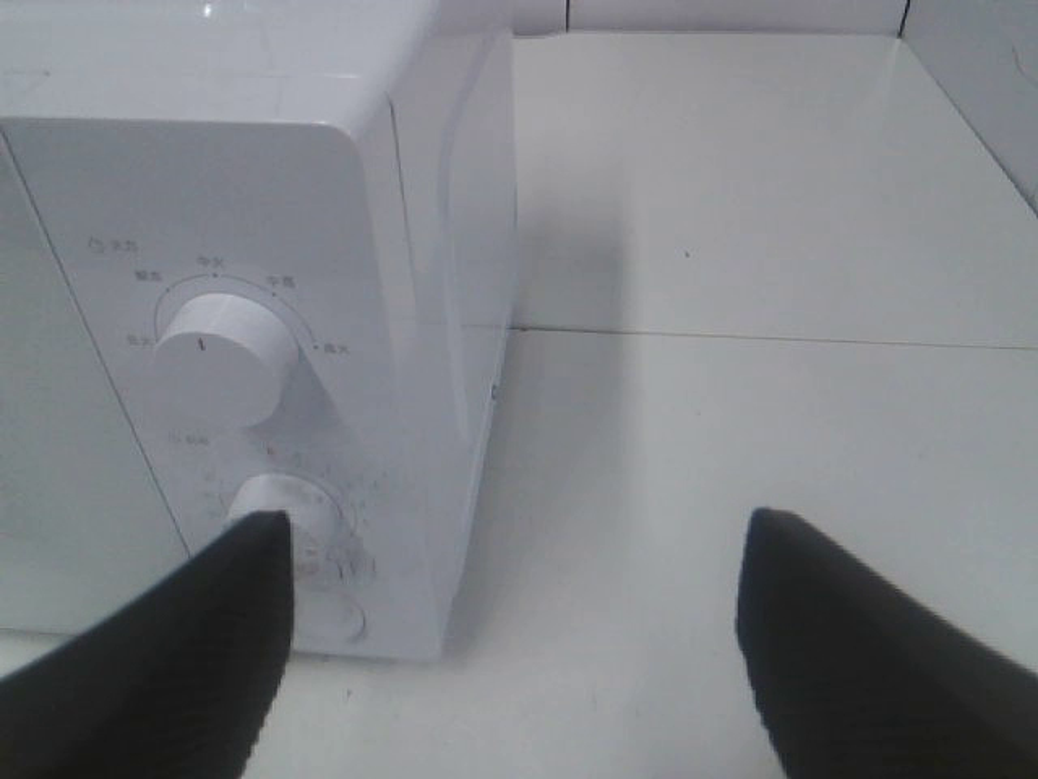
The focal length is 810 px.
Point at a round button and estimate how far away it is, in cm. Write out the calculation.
Pixel: (224, 352)
Edges: (164, 333), (284, 386)
Apparent size = sqrt((284 - 164)**2 + (386 - 333)**2) = 131 px
Actual size ~ 3.5 cm
Distance from the camera = focal length * actual size / apparent size = 810 * 3.5 / 131 = 21.6 cm
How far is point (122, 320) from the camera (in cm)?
24.1
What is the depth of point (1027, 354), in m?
0.52
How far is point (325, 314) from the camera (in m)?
0.23
